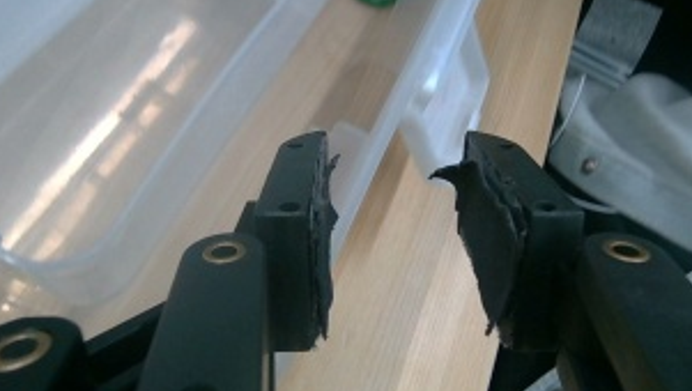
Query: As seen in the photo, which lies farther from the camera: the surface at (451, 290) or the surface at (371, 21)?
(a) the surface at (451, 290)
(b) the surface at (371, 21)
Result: (b)
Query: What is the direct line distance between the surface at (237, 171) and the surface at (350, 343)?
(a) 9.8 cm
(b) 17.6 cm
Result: (a)
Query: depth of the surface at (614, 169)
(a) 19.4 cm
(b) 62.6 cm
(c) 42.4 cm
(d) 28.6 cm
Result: (d)
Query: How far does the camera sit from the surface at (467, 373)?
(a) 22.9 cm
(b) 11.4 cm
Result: (a)
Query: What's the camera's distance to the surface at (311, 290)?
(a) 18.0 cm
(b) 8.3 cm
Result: (b)
